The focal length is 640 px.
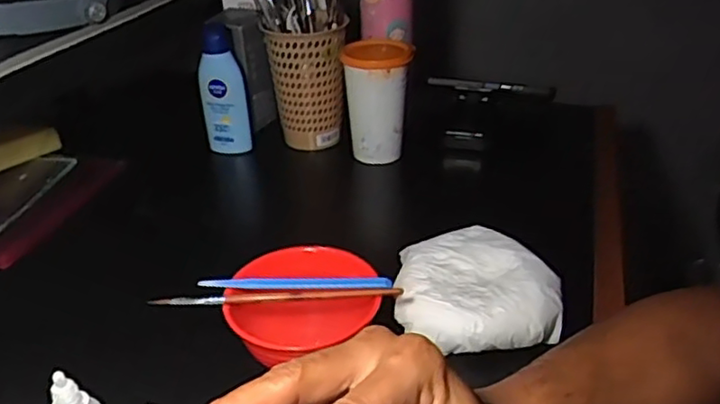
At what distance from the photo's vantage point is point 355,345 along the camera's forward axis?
28.6 cm

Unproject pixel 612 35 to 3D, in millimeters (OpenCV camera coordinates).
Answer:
(534, -352, 1349)

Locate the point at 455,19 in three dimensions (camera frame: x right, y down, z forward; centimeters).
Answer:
(18.7, -35.8, 125.0)

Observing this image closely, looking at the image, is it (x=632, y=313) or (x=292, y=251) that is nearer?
(x=632, y=313)

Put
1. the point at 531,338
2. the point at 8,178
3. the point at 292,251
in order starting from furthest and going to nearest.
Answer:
the point at 8,178
the point at 292,251
the point at 531,338

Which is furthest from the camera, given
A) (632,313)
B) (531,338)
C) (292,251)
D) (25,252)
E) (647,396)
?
(25,252)

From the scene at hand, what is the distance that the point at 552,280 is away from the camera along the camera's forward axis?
1.571 ft

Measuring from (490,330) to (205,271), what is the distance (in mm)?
368

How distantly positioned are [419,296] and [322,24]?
394 mm

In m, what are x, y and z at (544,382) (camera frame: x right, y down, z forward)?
(0.098, 0.096, 0.338)

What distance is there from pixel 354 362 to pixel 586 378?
14.4 centimetres

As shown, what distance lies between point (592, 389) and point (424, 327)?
14.5cm

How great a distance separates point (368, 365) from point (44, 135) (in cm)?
61.3

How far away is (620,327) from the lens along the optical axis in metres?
0.385

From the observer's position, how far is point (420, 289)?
0.478 m

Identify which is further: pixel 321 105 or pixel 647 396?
pixel 321 105

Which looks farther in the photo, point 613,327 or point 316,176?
point 316,176

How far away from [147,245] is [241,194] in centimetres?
14.5

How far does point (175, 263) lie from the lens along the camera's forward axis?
68.8 cm

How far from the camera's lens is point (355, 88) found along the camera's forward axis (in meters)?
0.674

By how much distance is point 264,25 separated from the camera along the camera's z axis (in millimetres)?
694

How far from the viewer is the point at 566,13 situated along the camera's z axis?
1291 mm

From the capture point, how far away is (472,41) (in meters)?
1.325
